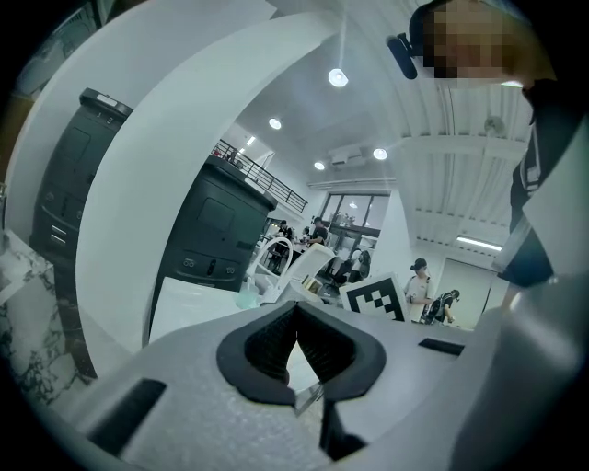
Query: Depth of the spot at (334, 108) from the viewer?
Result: Depth: 306.9 centimetres.
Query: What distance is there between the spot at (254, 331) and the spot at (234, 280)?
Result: Best guess: 79.0 centimetres.
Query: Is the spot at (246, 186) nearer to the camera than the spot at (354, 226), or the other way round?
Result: The spot at (246, 186), it seems.
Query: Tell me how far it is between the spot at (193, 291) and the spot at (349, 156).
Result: Straight line: 581.0 centimetres.
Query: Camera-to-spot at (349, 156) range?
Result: Roughly 467.9 centimetres.
